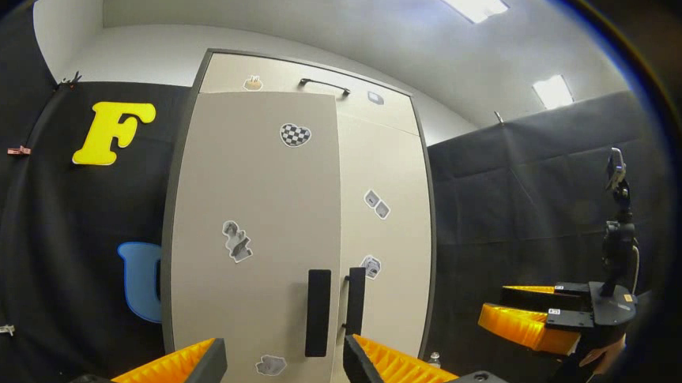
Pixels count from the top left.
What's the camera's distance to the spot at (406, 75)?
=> 226.9cm
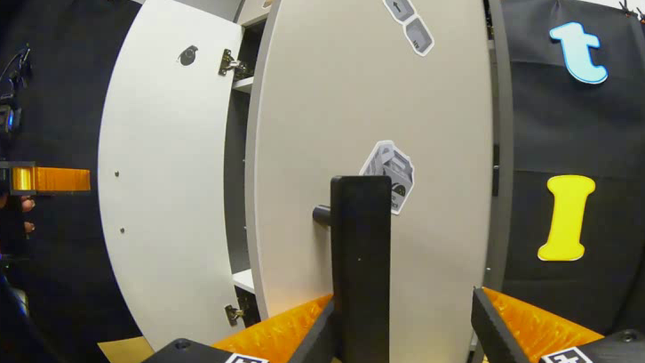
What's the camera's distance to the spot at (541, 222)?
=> 66.2cm
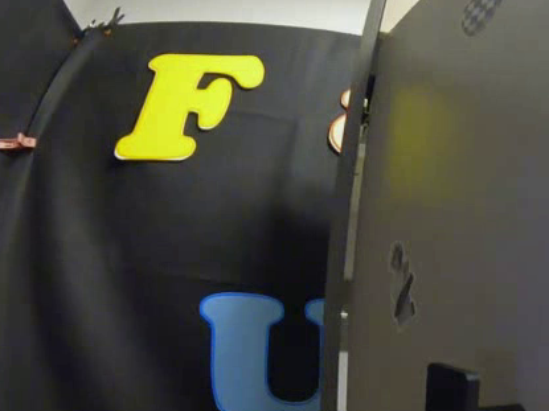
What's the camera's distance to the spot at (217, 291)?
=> 87.1cm
